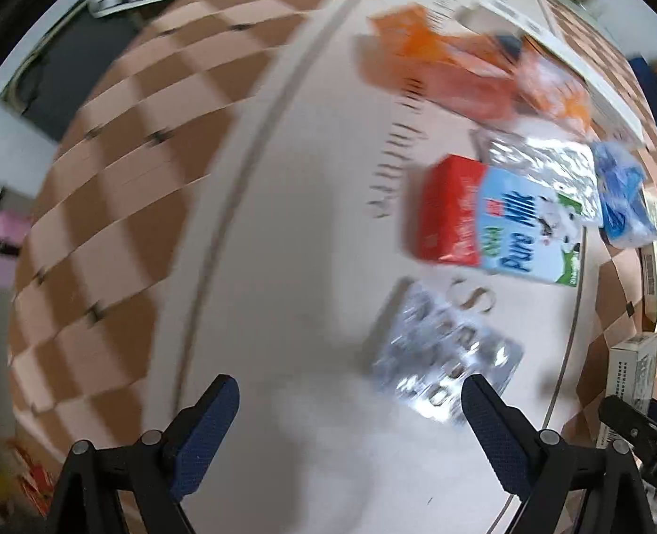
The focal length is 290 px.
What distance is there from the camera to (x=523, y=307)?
5.03 inches

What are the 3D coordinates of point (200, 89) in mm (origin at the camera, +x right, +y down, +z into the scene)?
(-83, -116, 147)

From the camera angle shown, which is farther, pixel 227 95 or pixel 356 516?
pixel 227 95

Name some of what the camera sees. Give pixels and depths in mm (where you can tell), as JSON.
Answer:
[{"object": "long white box", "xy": [559, 55]}, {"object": "silver blister pack", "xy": [441, 356], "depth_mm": 124}, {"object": "orange wrapper", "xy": [465, 83]}, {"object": "foil pack", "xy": [545, 168], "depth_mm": 143}]

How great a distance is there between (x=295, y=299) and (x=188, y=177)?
88 millimetres

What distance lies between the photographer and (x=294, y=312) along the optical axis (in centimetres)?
12.7

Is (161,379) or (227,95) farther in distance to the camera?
(227,95)

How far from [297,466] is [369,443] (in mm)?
38

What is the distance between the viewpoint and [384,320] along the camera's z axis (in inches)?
5.00

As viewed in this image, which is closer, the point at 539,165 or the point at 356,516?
the point at 356,516

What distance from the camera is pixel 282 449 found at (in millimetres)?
118

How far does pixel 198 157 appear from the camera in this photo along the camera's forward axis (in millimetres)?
139

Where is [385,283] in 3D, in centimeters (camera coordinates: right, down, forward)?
(2.6, 0.7, 12.9)

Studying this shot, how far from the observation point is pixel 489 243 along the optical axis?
0.115 m

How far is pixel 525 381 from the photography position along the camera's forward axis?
4.79 inches

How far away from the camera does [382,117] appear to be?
0.143 meters

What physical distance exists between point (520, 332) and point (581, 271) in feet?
0.223

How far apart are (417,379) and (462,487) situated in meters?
0.077
